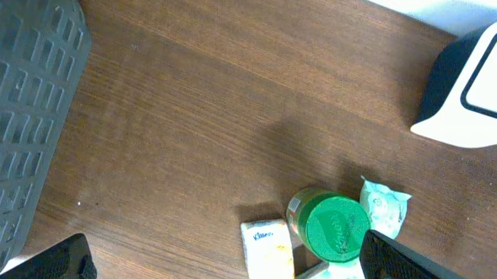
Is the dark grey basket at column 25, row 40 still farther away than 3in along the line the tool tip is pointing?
Yes

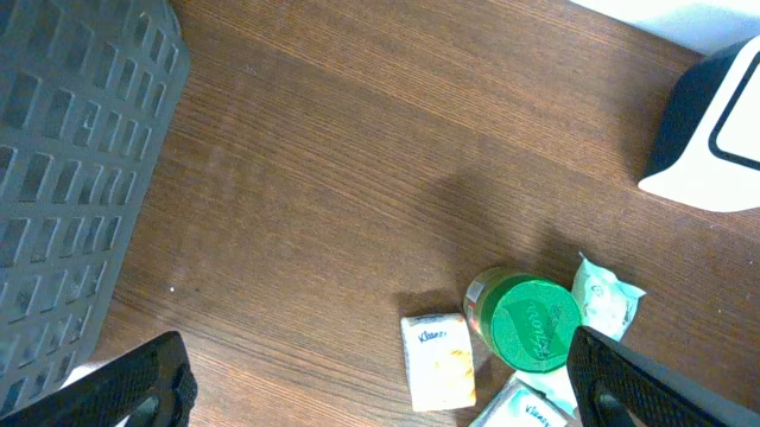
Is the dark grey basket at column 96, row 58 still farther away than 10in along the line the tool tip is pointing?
No

